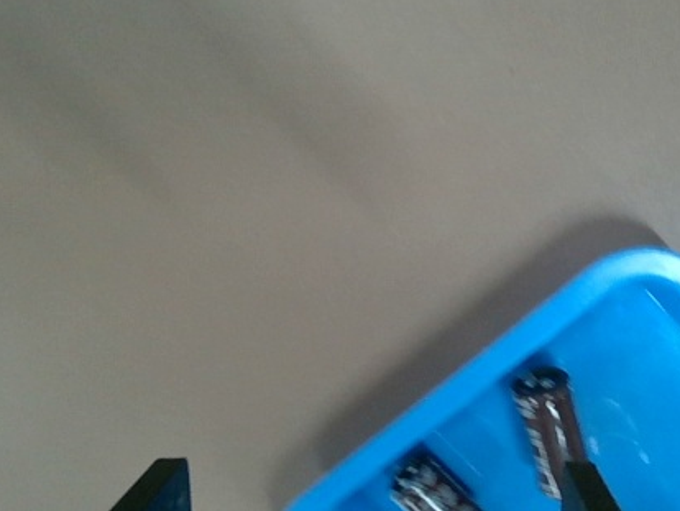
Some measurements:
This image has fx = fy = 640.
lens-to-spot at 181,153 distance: 32.8cm
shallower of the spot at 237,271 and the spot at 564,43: The spot at 564,43
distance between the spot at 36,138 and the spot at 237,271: 12.0cm
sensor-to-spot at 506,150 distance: 29.8cm
